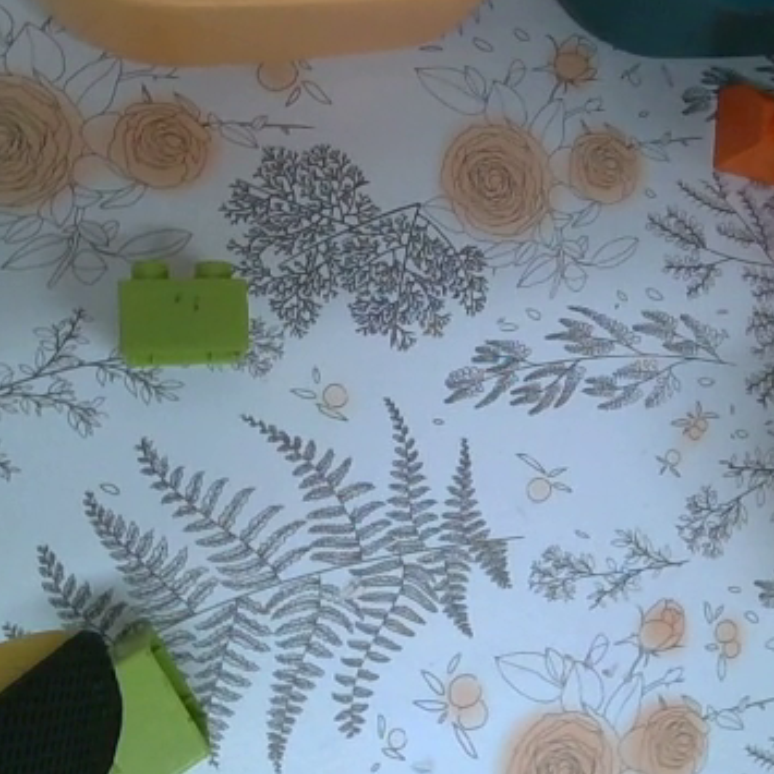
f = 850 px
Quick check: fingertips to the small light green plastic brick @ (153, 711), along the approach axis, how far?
Along the tool axis, the small light green plastic brick @ (153, 711) sits beyond the tool tip by 76mm.
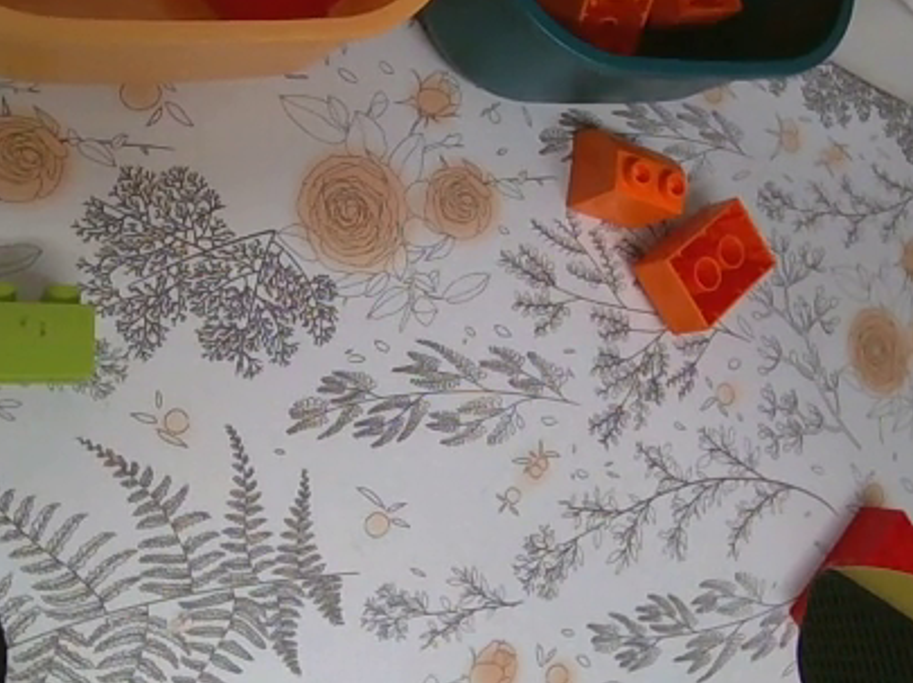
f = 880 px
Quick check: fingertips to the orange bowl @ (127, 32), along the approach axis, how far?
Along the tool axis, the orange bowl @ (127, 32) sits beyond the tool tip by 143mm.
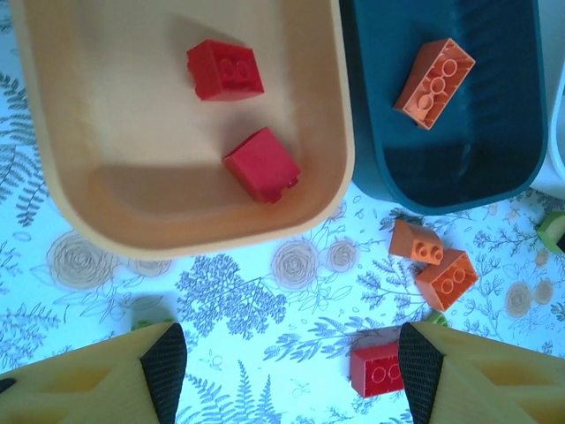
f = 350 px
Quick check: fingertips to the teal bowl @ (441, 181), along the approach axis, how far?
Along the tool axis, the teal bowl @ (441, 181) sits beyond the tool tip by 223mm.
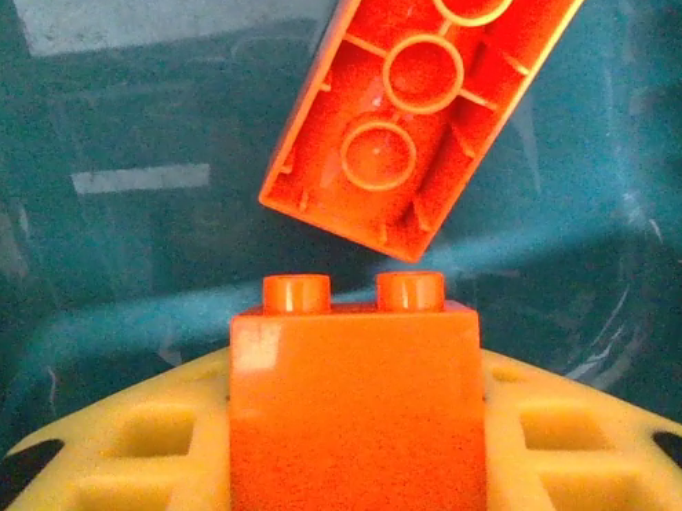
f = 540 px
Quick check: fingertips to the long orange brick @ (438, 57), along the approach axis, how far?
Along the tool axis, the long orange brick @ (438, 57) sits beyond the tool tip by 14mm.
